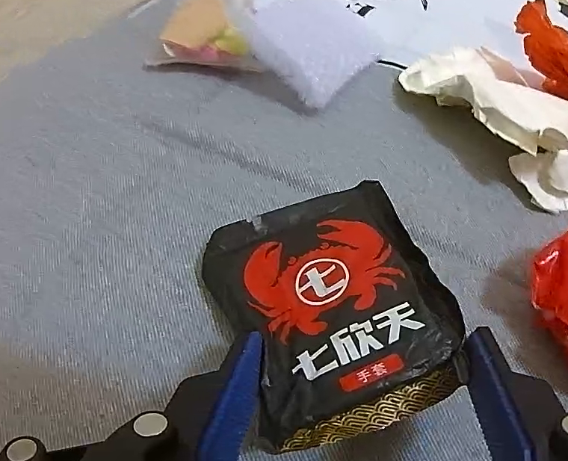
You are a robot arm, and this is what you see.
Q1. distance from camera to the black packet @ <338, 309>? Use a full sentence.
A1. From the lens, the black packet @ <338, 309> is about 12.8 cm away.

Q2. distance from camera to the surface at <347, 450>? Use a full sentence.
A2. From the lens, the surface at <347, 450> is about 12.3 cm away.

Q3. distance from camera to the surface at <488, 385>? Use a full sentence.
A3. From the lens, the surface at <488, 385> is about 9.1 cm away.

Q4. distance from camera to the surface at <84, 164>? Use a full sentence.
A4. From the lens, the surface at <84, 164> is about 18.6 cm away.

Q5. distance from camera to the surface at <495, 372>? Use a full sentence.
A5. From the lens, the surface at <495, 372> is about 9.0 cm away.

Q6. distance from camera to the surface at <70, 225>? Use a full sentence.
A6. From the lens, the surface at <70, 225> is about 16.7 cm away.

